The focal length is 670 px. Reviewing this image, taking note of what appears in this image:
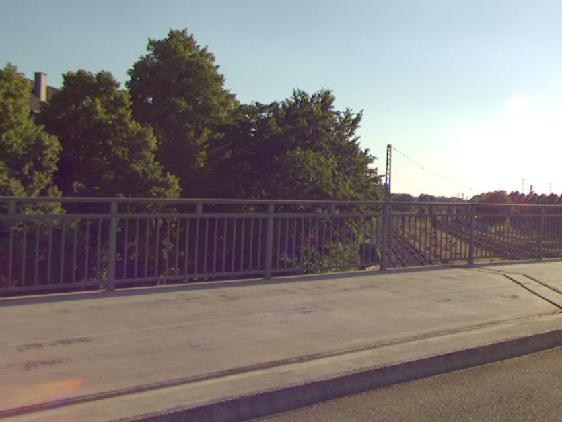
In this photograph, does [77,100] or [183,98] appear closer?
[77,100]

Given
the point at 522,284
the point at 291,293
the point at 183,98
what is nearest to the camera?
the point at 291,293

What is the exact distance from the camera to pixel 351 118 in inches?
1509

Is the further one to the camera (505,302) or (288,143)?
(288,143)

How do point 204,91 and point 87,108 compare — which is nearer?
point 87,108

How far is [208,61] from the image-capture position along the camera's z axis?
48885 mm

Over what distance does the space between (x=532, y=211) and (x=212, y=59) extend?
3942 cm

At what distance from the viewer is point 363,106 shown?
3831 cm

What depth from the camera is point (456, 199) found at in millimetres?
12651

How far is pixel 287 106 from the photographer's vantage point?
37.9 m

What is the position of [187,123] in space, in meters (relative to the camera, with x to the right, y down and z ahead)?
(-6.32, -5.86, 47.00)

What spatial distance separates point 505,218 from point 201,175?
2246 centimetres

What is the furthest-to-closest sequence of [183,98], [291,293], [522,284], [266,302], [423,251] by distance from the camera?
[183,98] → [423,251] → [522,284] → [291,293] → [266,302]

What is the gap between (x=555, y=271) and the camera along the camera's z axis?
11490 millimetres

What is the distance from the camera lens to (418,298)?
8.41 meters

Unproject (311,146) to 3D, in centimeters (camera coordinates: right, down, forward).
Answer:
(172, -329, 3558)

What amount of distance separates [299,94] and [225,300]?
3172 cm

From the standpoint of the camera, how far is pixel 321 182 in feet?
109

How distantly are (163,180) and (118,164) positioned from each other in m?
3.07

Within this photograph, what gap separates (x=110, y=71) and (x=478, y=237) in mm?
31213

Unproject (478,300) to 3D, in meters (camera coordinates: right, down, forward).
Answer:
(2.53, 1.10, 8.36)

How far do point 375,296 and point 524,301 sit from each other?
1.90 metres

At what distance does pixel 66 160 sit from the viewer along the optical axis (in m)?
39.3
